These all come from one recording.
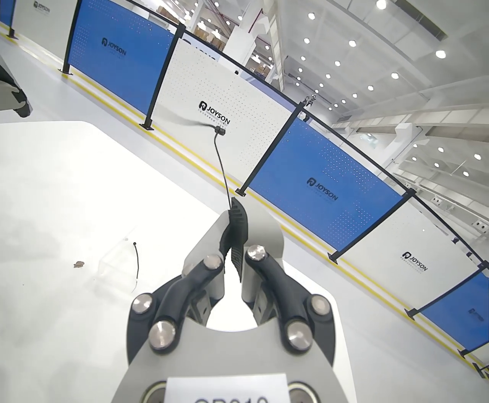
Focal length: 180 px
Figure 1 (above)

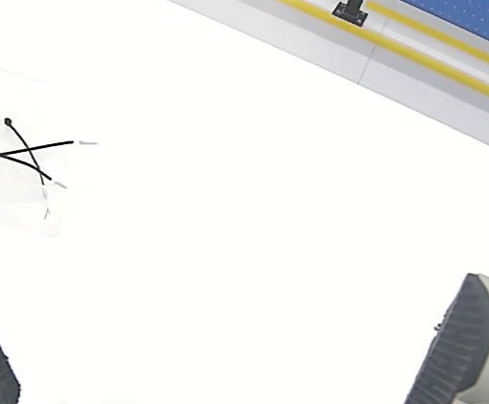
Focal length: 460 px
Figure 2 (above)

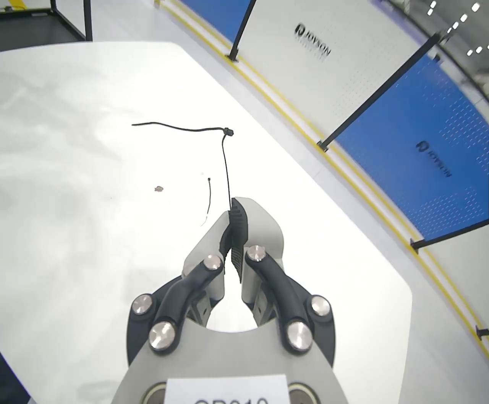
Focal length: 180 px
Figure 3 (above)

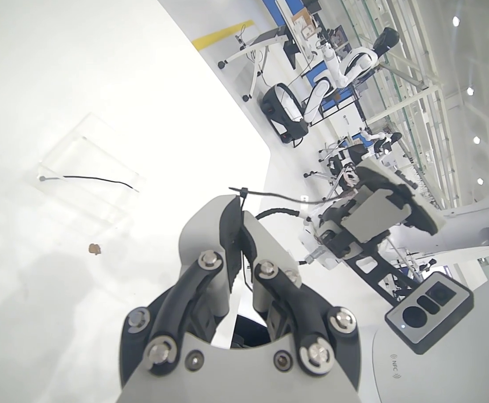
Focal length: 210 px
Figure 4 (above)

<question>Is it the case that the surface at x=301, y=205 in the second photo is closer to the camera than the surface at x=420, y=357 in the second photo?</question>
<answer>no</answer>
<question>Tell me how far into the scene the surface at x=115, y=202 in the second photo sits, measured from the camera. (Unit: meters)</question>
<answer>0.31 m</answer>
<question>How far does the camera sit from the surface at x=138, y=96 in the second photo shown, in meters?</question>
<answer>0.40 m</answer>
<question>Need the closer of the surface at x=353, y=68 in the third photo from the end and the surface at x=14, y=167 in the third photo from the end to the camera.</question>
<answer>the surface at x=14, y=167 in the third photo from the end</answer>
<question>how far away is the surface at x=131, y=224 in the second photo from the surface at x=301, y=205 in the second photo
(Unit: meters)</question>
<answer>0.12 m</answer>
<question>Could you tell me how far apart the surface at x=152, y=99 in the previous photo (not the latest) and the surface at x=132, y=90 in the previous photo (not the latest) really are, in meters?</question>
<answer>0.04 m</answer>
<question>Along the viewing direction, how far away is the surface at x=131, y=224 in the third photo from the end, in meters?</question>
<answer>0.30 m</answer>
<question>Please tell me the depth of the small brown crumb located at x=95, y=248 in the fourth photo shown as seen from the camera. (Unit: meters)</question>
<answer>0.23 m</answer>
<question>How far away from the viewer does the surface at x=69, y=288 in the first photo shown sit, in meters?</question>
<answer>0.25 m</answer>
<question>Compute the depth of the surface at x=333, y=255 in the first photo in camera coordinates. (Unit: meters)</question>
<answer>2.14 m</answer>
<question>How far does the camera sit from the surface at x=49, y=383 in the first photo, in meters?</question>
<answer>0.17 m</answer>
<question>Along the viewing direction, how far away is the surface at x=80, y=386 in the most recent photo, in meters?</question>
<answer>0.17 m</answer>
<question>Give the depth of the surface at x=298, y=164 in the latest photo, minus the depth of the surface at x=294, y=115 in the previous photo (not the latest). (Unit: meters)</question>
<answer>1.29 m</answer>
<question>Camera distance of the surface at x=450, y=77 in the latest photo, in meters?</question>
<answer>4.25 m</answer>
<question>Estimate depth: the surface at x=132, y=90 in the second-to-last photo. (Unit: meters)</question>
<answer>0.37 m</answer>
